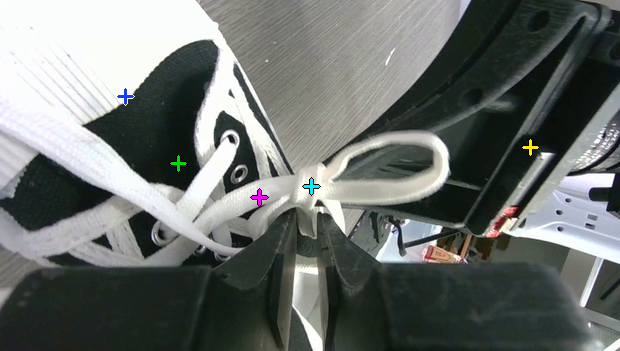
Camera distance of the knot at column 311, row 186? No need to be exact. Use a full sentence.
From the viewpoint of this photo, the knot at column 311, row 186 is 127 mm away.
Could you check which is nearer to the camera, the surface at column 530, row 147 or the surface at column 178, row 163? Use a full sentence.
Comparing the surface at column 530, row 147 and the surface at column 178, row 163, the smaller distance from the camera belongs to the surface at column 178, row 163.
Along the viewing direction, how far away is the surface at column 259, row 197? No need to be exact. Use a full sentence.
Measured from the camera, the surface at column 259, row 197 is 122 mm away.
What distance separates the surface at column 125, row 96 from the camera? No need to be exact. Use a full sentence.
The picture puts the surface at column 125, row 96 at a depth of 86 mm.
